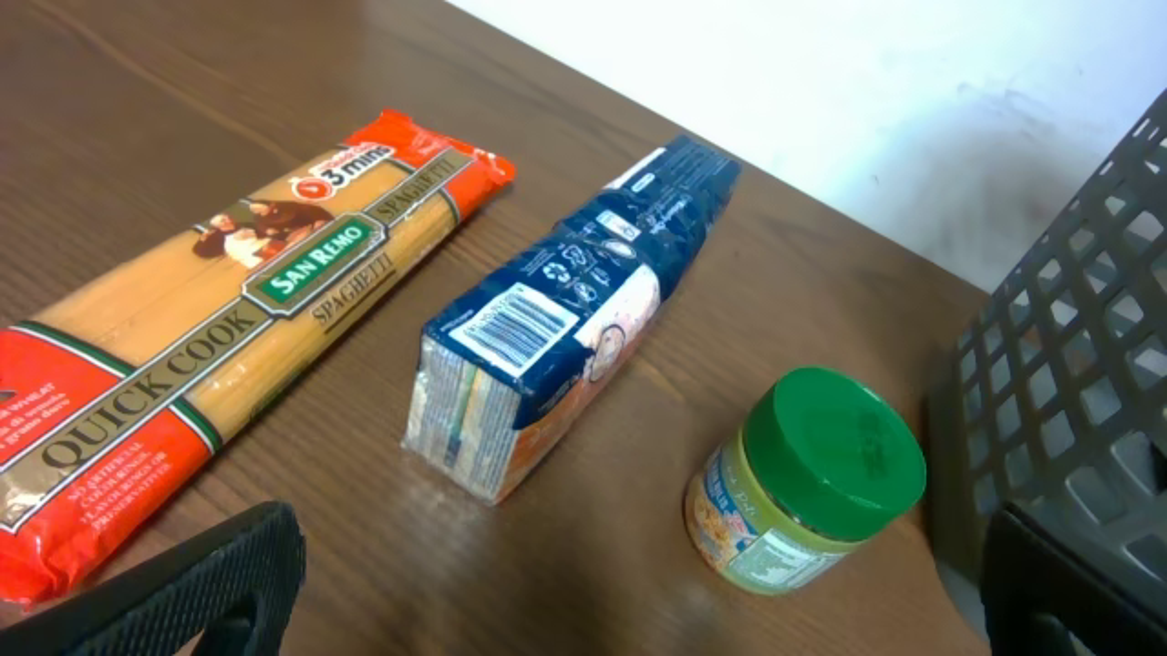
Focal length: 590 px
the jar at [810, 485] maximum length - 10 centimeters
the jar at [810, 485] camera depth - 21 centimeters
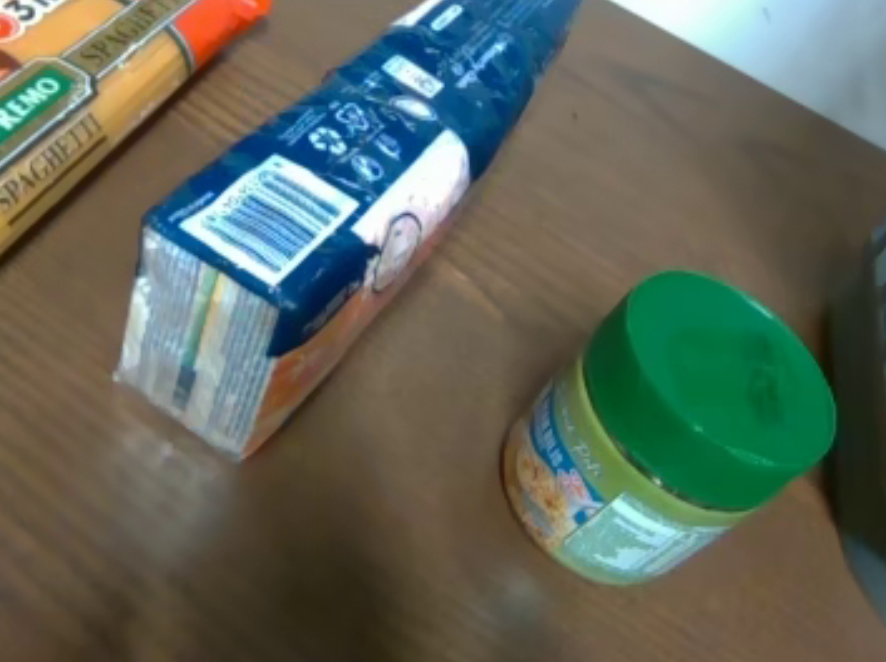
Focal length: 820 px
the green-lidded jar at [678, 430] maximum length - 10 centimeters
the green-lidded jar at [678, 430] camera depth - 21 centimeters
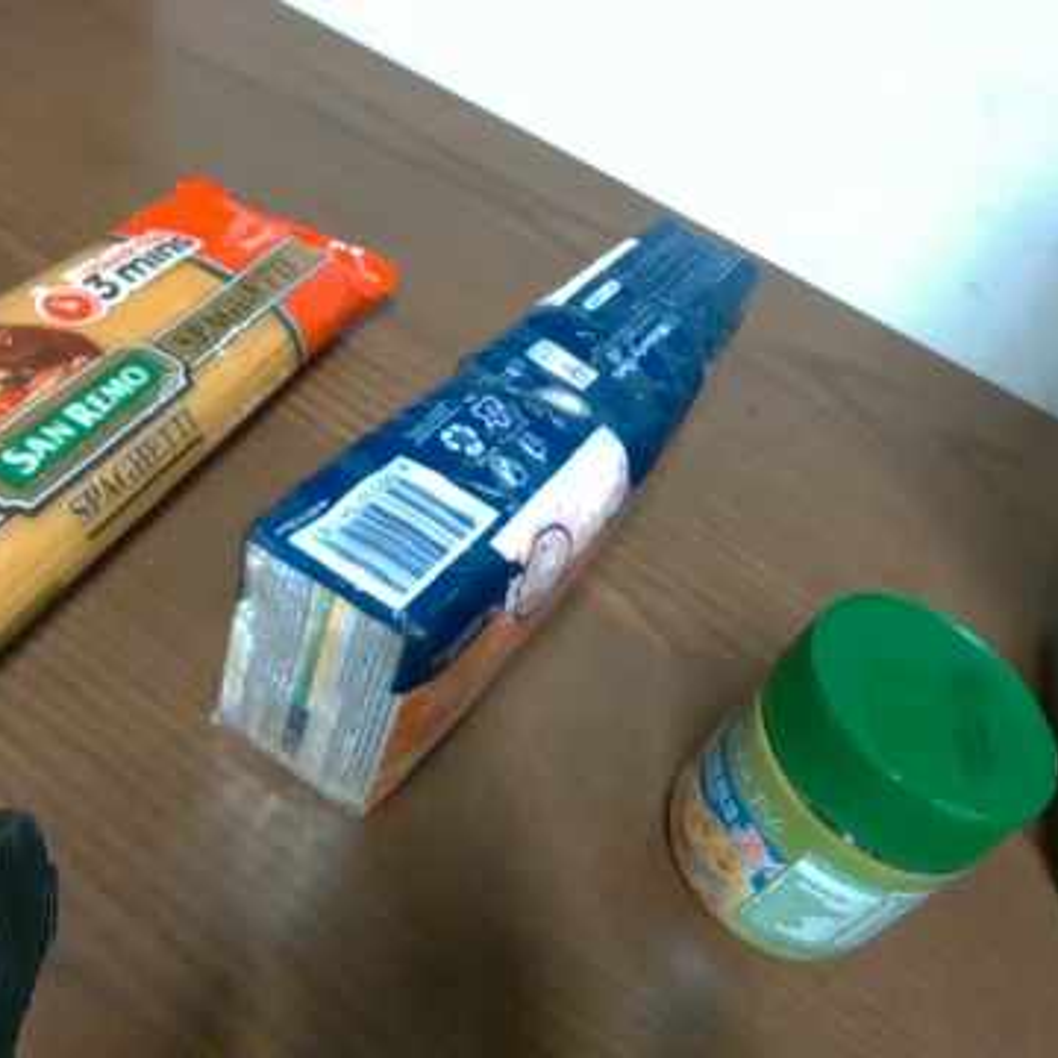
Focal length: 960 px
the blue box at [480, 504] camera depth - 24 centimeters
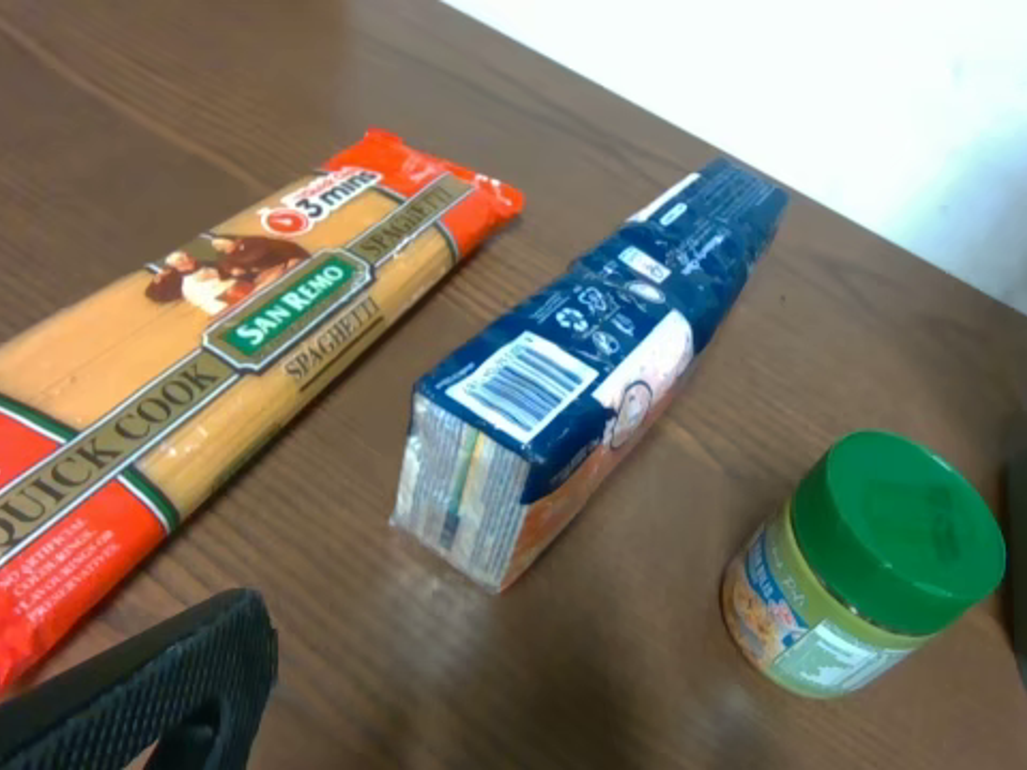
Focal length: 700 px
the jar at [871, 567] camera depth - 21 centimeters
